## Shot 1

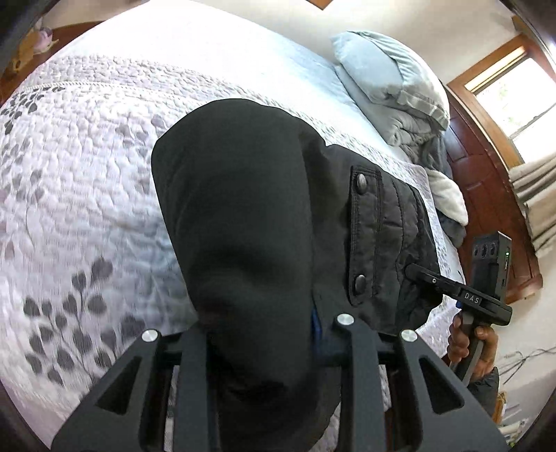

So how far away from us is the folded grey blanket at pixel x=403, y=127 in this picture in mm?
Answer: Around 821 millimetres.
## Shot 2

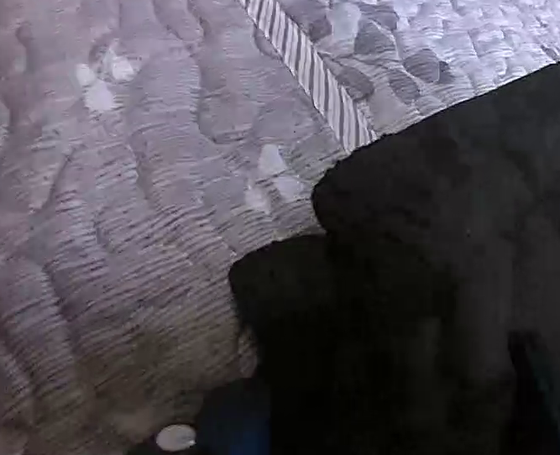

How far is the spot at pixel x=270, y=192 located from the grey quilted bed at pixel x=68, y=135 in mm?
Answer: I'd say 64 millimetres.
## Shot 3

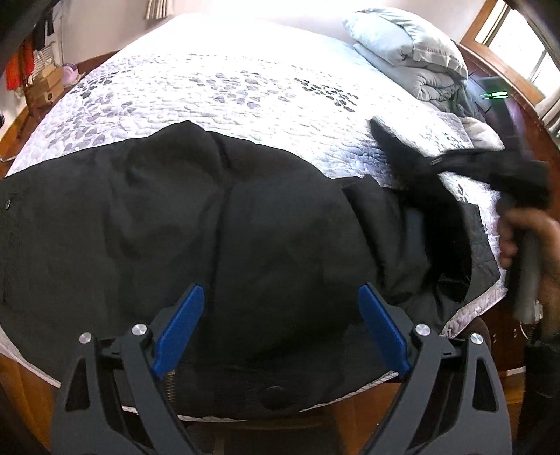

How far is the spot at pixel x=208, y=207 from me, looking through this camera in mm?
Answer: Roughly 168 millimetres from the viewpoint.
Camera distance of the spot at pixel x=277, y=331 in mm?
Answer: 142 millimetres or so.
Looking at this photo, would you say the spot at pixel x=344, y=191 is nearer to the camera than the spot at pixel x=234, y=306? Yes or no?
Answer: No
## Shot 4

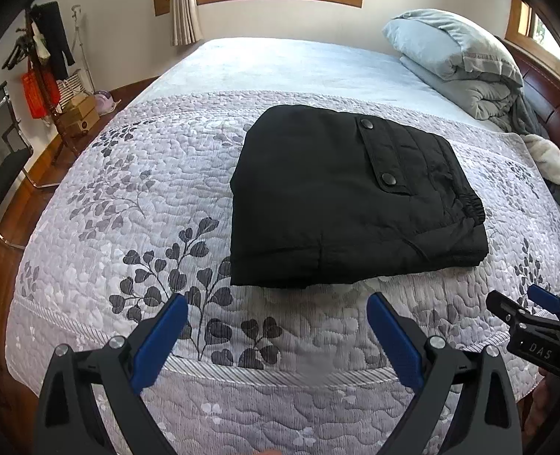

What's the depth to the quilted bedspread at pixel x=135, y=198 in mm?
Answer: 276 millimetres.
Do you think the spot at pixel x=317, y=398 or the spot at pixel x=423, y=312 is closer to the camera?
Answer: Pretty sure it's the spot at pixel x=317, y=398.
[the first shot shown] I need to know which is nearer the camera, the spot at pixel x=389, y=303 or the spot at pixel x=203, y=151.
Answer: Looks like the spot at pixel x=203, y=151.
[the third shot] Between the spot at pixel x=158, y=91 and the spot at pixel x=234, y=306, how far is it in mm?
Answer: 375 millimetres or so.
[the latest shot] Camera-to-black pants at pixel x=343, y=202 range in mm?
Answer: Somewhere near 197 millimetres.
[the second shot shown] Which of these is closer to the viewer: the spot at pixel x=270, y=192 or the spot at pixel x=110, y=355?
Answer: It looks like the spot at pixel x=110, y=355 is nearer.
